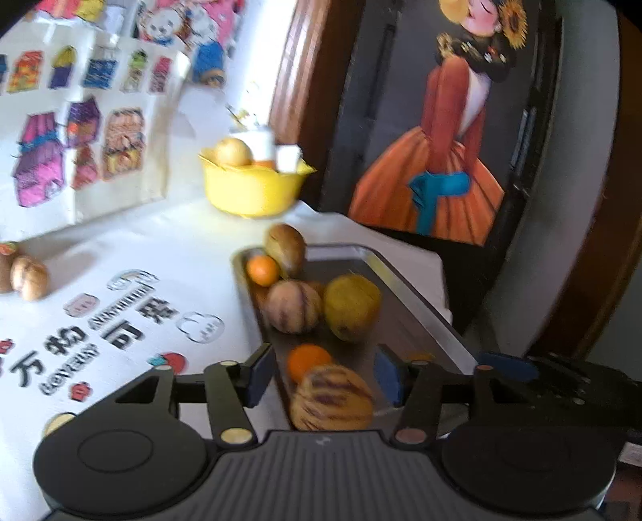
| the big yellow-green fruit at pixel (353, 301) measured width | 4.9 centimeters |
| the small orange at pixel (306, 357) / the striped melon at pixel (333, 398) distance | 6.2 centimeters |
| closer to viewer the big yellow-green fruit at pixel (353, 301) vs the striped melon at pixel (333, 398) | The striped melon |
